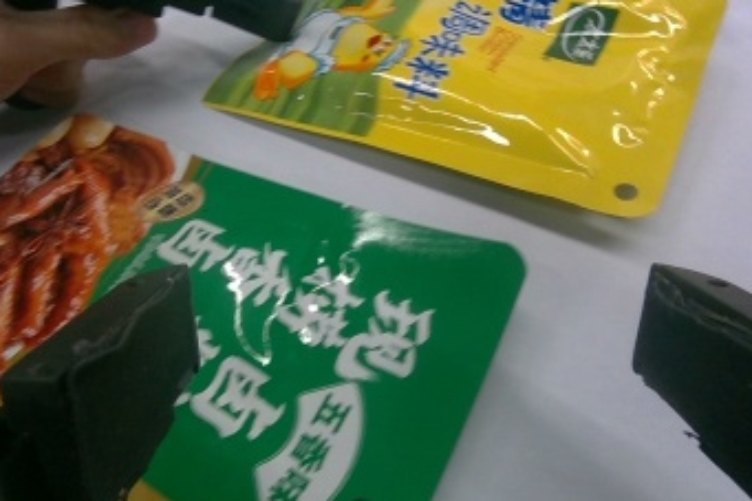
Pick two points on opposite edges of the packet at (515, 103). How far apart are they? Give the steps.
Real span ≈ 20.5 cm
Edges: (206, 103), (693, 103)
Span in the image = 693 - 206 = 487 px
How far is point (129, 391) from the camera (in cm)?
7.0
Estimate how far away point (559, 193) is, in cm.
15.8
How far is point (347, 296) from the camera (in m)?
0.150
